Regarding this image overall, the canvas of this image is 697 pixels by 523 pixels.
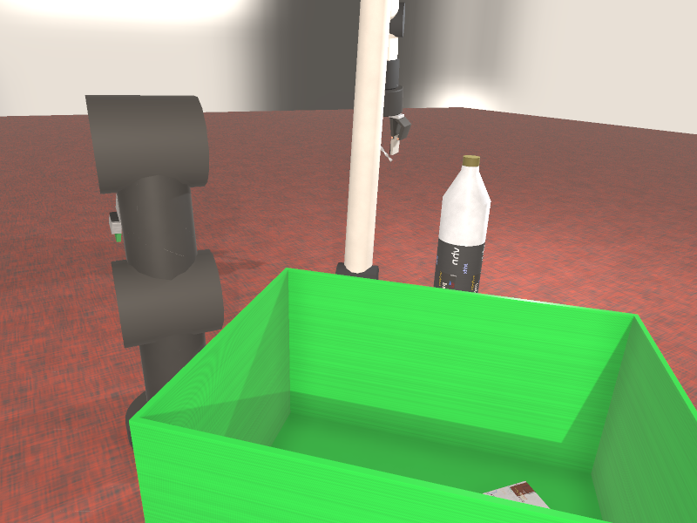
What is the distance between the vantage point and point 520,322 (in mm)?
561

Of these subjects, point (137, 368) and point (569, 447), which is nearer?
point (569, 447)

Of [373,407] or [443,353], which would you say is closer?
[443,353]

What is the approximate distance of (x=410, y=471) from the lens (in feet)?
1.969

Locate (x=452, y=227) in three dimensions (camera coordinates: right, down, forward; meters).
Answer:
(0.191, -0.062, 0.910)

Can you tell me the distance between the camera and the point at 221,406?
47.9 centimetres

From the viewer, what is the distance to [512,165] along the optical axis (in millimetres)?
2596

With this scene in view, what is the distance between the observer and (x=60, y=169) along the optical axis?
2148mm

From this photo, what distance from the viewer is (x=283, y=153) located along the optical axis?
270.1 centimetres

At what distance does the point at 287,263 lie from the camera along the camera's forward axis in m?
1.218

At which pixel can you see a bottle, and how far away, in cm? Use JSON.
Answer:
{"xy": [463, 230], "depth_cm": 90.3}

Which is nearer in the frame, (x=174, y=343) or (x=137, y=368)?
(x=174, y=343)

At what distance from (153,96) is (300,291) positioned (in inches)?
10.84

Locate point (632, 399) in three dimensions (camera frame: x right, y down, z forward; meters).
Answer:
(0.287, 0.140, 0.501)

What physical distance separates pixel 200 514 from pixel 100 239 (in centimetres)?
115.2

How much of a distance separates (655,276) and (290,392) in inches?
39.32

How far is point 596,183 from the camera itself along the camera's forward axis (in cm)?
222.8

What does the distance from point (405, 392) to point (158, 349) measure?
0.307 m
